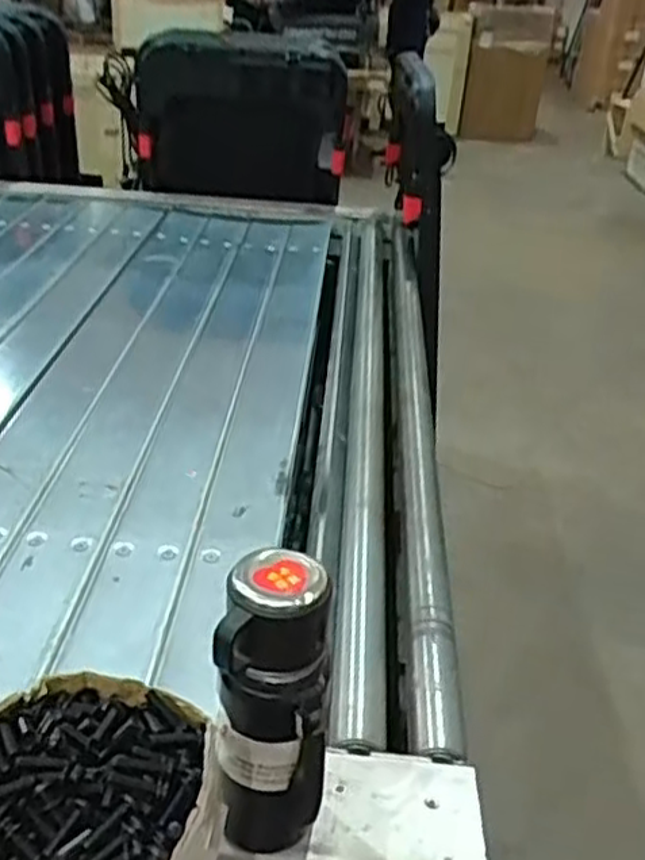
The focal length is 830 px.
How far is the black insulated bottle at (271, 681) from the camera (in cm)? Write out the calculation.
Edge pixels: (273, 547), (266, 853)
True size ~ 21.1 cm
Apparent size = sqrt((273 - 266)**2 + (853 - 547)**2) = 306 px
Depth = focal length * true size / apparent size = 830 * 21.1 / 306 = 57.2 cm
